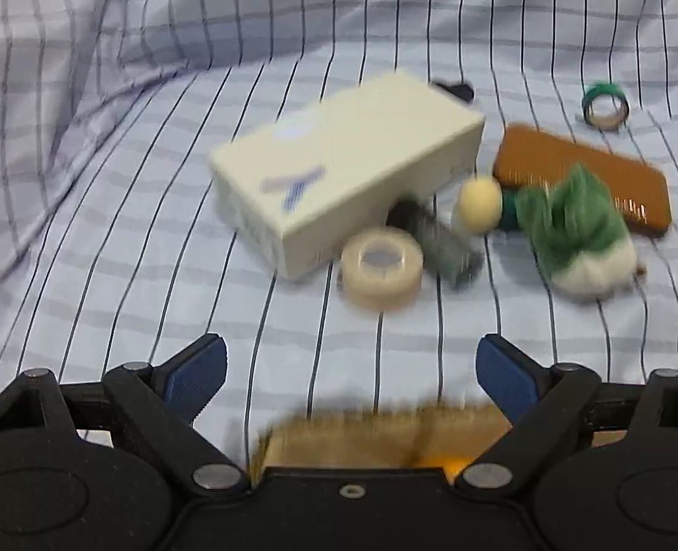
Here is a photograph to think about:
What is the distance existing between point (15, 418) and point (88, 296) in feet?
0.867

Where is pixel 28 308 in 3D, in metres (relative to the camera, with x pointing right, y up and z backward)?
(-0.243, -0.032, -0.297)

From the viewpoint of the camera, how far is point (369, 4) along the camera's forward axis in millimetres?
436

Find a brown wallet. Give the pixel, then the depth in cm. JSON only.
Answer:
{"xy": [557, 152], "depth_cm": 35.3}

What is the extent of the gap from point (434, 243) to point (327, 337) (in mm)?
95

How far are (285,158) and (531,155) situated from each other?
0.674ft

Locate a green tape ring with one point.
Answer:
[603,106]

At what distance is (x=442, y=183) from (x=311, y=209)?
0.115 m

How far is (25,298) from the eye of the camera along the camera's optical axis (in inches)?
11.64

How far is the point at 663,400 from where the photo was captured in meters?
0.074

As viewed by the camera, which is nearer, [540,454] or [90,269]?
[540,454]

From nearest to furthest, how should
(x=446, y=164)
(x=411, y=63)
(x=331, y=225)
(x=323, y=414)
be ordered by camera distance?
(x=323, y=414), (x=331, y=225), (x=446, y=164), (x=411, y=63)

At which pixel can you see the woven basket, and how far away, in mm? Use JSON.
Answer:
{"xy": [381, 433], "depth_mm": 241}

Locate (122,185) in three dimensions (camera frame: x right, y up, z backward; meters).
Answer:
(-0.190, 0.075, -0.361)

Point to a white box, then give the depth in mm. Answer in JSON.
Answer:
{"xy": [343, 175], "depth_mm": 294}

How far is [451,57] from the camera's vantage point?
47.0cm

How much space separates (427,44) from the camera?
0.471 meters

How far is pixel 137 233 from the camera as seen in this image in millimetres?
336

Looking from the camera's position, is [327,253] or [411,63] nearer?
[327,253]

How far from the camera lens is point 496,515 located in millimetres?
53

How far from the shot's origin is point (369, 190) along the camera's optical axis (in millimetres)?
290

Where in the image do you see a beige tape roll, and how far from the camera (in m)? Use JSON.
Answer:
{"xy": [381, 266], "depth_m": 0.292}

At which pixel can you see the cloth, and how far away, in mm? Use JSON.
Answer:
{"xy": [103, 233], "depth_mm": 336}
